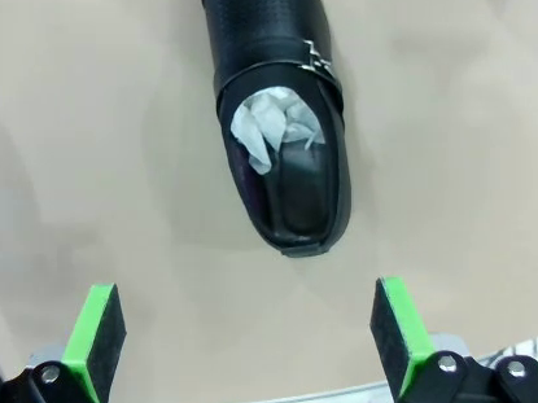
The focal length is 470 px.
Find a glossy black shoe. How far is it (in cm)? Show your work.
Position in the image: (262, 4)
Endpoints: (214, 83), (330, 68)
Apparent size = √((330 − 214)² + (83 − 68)²) = 117 px
True size ≈ 7.5 cm
Distance from the camera = focal length × true size / apparent size = 470 × 7.5 / 117 = 30.1 cm
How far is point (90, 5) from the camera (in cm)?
38.9
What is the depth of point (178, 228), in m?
0.396
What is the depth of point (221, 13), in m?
0.316
